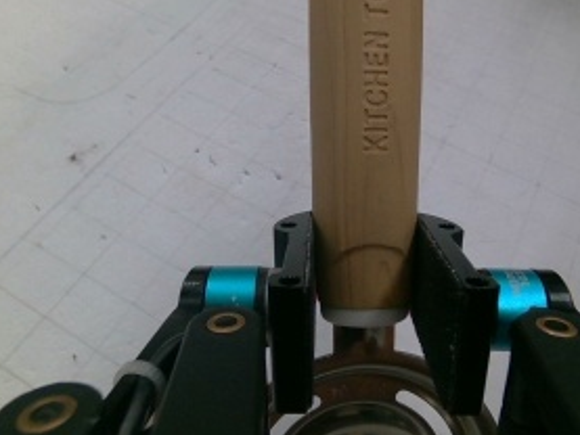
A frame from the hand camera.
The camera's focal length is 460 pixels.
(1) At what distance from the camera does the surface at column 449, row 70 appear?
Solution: 24.4 cm or so.
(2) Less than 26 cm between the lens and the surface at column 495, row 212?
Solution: yes
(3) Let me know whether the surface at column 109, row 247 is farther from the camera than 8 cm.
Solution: yes
